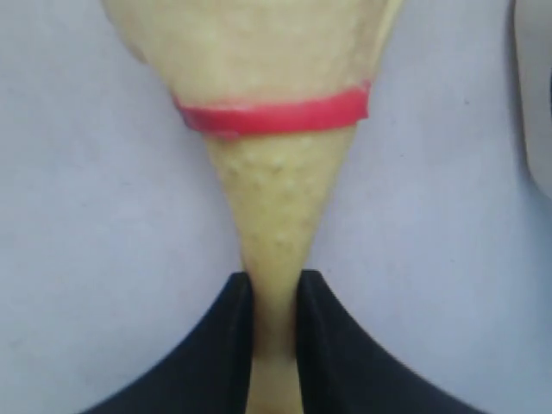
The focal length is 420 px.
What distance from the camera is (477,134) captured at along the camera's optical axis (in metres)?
0.22

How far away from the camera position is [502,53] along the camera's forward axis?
0.20 meters

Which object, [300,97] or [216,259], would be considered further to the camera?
[216,259]

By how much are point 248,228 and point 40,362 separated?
142 millimetres

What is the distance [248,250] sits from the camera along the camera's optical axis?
0.338ft

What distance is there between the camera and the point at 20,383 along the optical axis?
0.604 ft

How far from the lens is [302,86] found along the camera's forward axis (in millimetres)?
80

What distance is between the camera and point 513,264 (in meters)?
0.27

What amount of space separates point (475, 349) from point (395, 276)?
101 mm

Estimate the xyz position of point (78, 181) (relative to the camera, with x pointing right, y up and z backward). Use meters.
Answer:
(-0.074, 0.003, -0.160)

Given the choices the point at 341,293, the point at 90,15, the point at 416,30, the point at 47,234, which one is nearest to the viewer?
the point at 90,15

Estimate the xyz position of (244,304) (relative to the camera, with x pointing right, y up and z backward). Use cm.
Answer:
(-0.7, -2.6, -9.6)

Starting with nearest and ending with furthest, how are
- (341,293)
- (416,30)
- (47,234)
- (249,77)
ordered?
(249,77) < (47,234) < (416,30) < (341,293)

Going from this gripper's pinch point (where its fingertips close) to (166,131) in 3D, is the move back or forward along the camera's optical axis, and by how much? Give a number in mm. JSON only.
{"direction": "forward", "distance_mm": 44}

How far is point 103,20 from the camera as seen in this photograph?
0.14 m

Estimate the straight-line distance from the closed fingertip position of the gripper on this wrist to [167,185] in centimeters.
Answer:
7.6

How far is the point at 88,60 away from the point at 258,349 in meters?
0.11

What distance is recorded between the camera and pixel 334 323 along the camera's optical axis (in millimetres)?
87

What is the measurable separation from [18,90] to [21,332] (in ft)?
0.32

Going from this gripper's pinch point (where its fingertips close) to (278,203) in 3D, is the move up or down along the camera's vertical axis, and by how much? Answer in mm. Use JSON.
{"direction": "up", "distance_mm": 29}

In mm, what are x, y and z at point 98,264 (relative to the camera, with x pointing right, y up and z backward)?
(-72, -31, -176)

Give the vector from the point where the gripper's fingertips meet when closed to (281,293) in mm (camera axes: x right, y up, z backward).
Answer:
(2, 6, 15)

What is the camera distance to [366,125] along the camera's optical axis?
19.4 centimetres

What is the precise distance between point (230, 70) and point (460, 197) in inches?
7.41

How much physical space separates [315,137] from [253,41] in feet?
0.07

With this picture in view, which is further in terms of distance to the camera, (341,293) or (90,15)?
(341,293)
